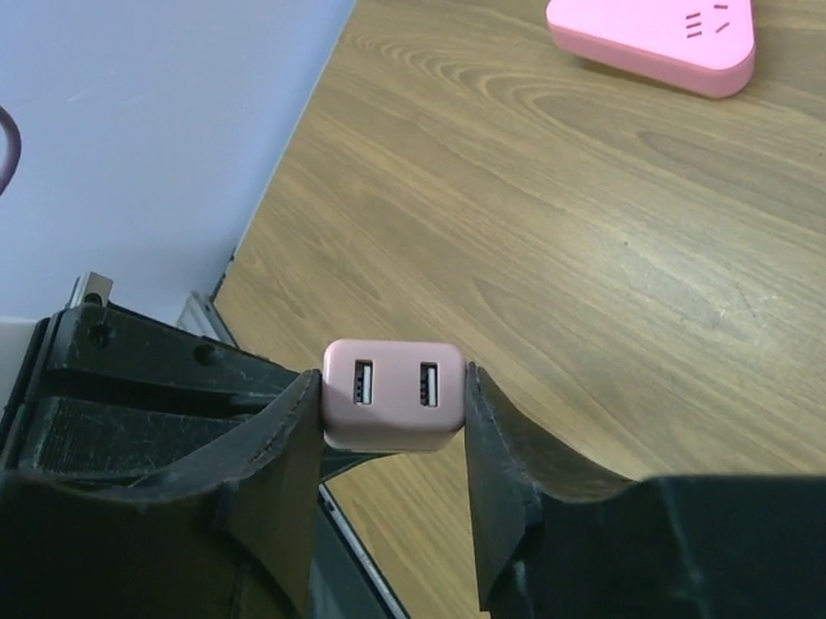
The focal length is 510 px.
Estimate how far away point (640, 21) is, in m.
0.31
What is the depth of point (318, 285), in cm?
54.7
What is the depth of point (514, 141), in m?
0.41
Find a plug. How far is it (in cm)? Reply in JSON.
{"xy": [391, 393], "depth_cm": 12.0}
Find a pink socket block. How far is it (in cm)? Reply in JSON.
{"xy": [692, 45], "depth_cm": 29.4}
